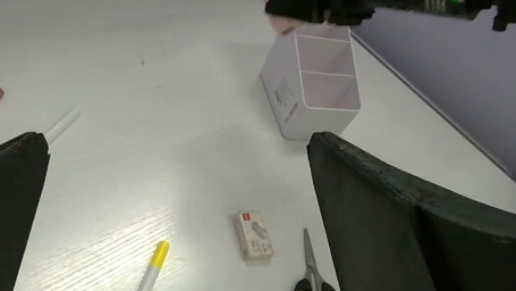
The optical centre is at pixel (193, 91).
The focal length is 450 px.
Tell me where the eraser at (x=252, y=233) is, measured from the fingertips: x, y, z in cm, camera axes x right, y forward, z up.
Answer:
(7.2, 35.0, -14.3)
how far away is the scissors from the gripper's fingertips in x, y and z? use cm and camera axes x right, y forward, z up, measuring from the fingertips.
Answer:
(13.8, 34.1, -19.8)
